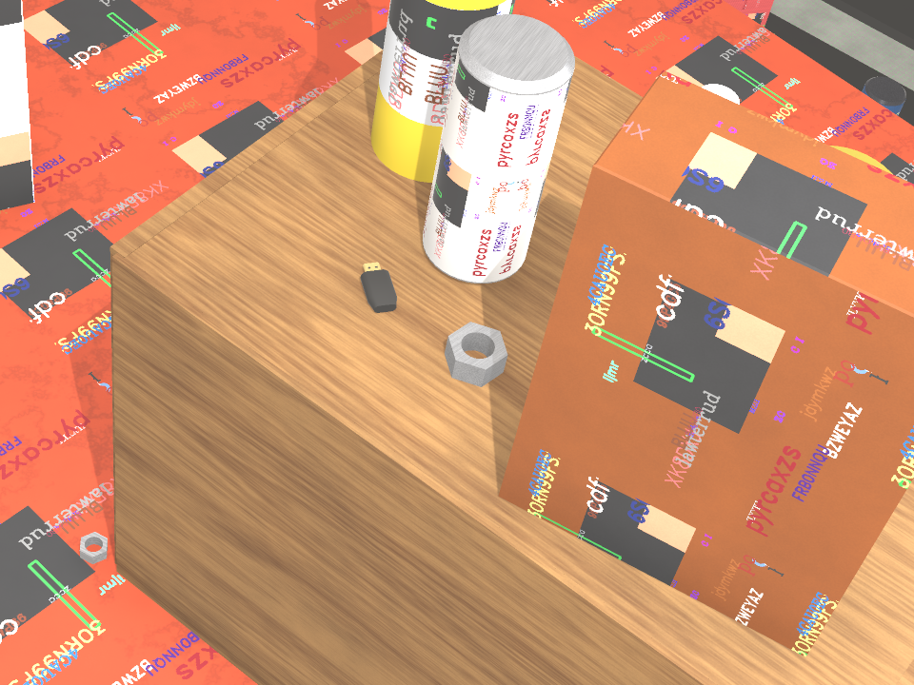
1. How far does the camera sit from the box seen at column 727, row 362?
644 millimeters
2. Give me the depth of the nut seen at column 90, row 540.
1052 millimeters
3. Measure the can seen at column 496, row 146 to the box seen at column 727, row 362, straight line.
183 millimeters
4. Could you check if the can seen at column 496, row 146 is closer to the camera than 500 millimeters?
no
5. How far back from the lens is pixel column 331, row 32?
1394 millimeters
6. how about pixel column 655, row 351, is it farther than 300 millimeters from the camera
yes
